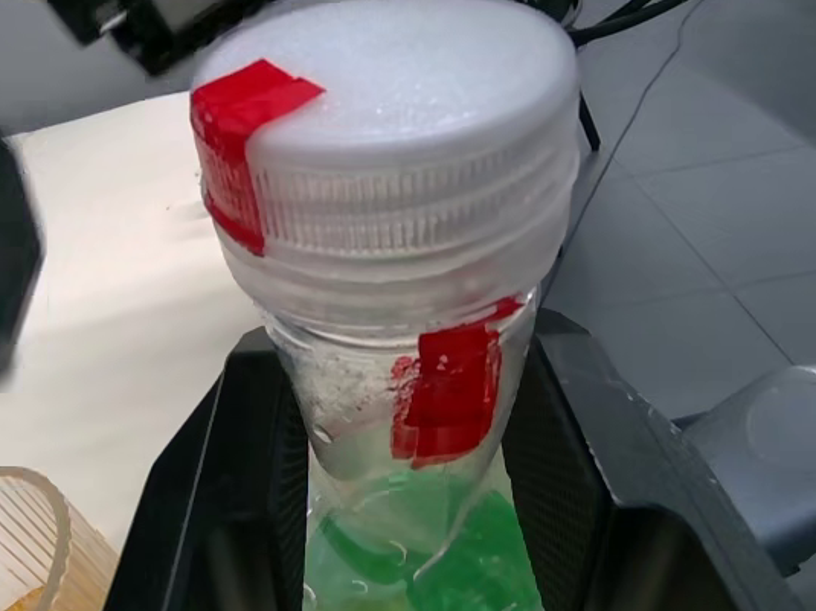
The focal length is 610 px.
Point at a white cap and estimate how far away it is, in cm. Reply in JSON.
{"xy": [362, 241], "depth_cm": 5.2}
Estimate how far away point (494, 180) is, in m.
0.05
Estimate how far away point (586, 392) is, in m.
0.06
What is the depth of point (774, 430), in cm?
33.4
